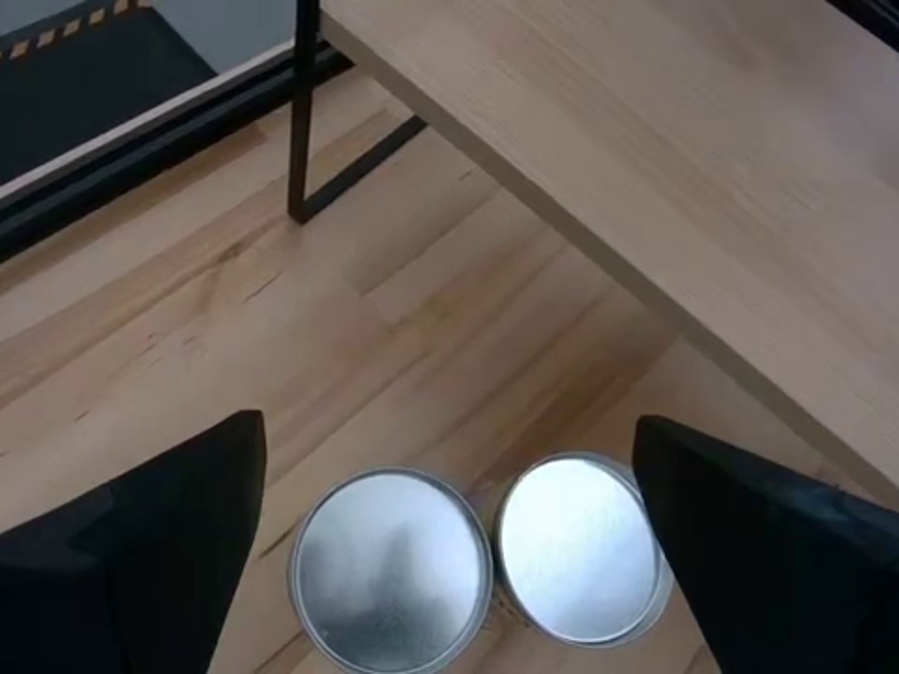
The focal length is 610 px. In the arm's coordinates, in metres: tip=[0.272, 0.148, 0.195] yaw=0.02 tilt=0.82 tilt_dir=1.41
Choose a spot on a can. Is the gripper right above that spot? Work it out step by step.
Can: pixel (390, 562)
Where the gripper would land: (378, 539)
Error right in the image: about 0.005 m
Error up in the image: about -0.007 m
Image right, in the arm's axes = (cos(yaw), sin(yaw)) = (cos(0.02), sin(0.02)) = (1.000, 0.020)
Image up, in the arm's axes = (-sin(yaw), cos(yaw)) = (-0.020, 1.000)
Move = error right * image right + error up * image up = 0.005 * (1.000, 0.020) + (-0.007) * (-0.020, 1.000) = (0.005, -0.007) m
New position = tip + move = (0.272, 0.148) + (0.005, -0.007) = (0.277, 0.141) m
Length of the move = sqrt(0.005^2 + (-0.007)^2) = 0.009 m
Lined up (within 0.02 m)? 0.009 < 0.02, so yes
